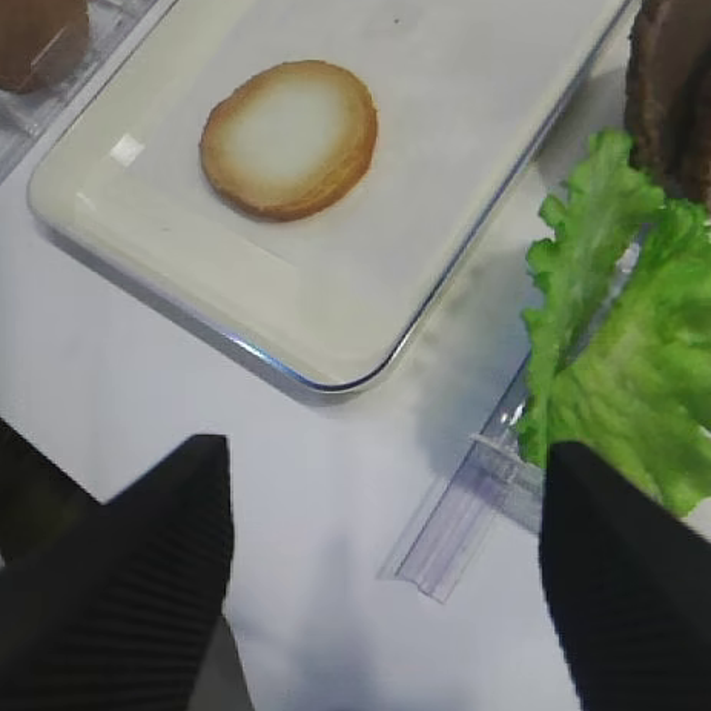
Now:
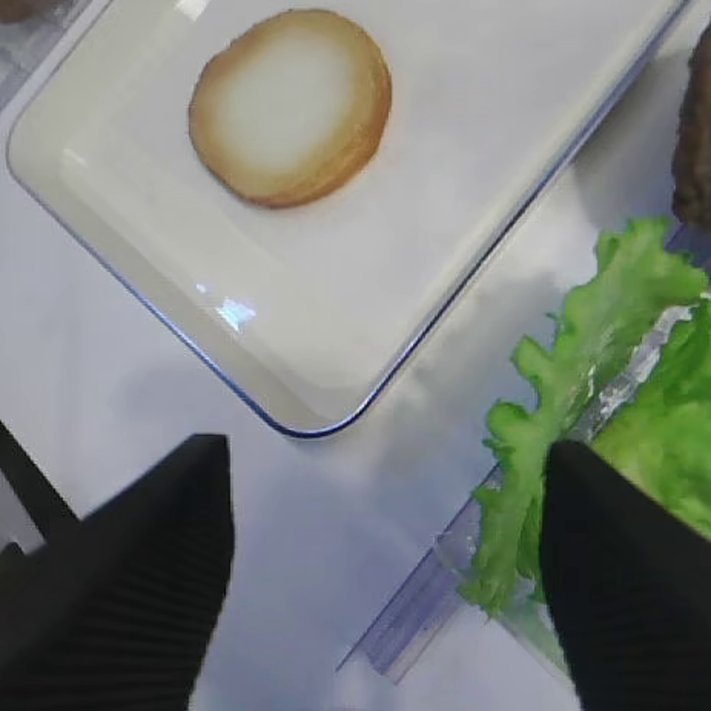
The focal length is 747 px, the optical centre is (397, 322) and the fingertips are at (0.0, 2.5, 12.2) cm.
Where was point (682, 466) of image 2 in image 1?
[671, 306]
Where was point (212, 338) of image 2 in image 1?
[240, 332]
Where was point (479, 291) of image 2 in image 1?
[471, 266]
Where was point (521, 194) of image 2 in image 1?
[498, 181]
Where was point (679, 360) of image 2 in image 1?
[657, 238]
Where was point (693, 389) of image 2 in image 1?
[671, 251]
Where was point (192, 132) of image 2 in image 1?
[204, 164]
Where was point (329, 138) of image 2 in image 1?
[330, 155]
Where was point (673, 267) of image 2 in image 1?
[639, 181]
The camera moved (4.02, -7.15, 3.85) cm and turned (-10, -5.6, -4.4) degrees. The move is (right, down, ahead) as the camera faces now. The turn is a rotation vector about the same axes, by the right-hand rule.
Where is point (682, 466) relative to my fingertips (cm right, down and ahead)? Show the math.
In image 1: (671, 306)
Lens distortion: small
Without the rotation = (671, 306) rotated by (10, 5.6, 4.4) degrees = (769, 196)
Parallax in y = 196 - 466 = -270 px
Pixels from centre = 196 - 322 = -126 px
Depth = (focal length * move down - pixels from centre * move ahead) / parallax = (747 * (-7.15) - (-126) * 3.85) / (-270) = (-5341.05 - (-485.1)) / (-270) = -4855.95 / (-270) = 18.0 cm
Right of the camera = (x - centre x) * depth / focal length = (682 - 397) * 18.0 / 747 = 6.9 cm
Down from the camera = (y - centre y) * depth / focal length = (466 - 322) * 18.0 / 747 = 3.5 cm
Offset = (right, down, depth) - fingertips = (6.9, 3.5, 18.0) - (0.0, 2.5, 12.2) = (6.9, 1.0, 5.8) cm
Is that point where the fingertips would close? no
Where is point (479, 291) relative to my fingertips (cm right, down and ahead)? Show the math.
In image 1: (471, 266)
Lens distortion: small
Without the rotation = (471, 266) rotated by (10, 5.6, 4.4) degrees = (558, 139)
Parallax in y = 139 - 291 = -152 px
Pixels from centre = 139 - 322 = -183 px
Depth = (focal length * move down - pixels from centre * move ahead) / parallax = (747 * (-7.15) - (-183) * 3.85) / (-152) = (-5341.05 - (-704.55)) / (-152) = -4636.5 / (-152) = 30.5 cm
Right of the camera = (x - centre x) * depth / focal length = (479 - 397) * 30.5 / 747 = 3.3 cm
Down from the camera = (y - centre y) * depth / focal length = (291 - 322) * 30.5 / 747 = -1.3 cm
Offset = (right, down, depth) - fingertips = (3.3, -1.3, 30.5) - (0.0, 2.5, 12.2) = (3.3, -3.8, 18.3) cm
Is that point where the fingertips would close? no
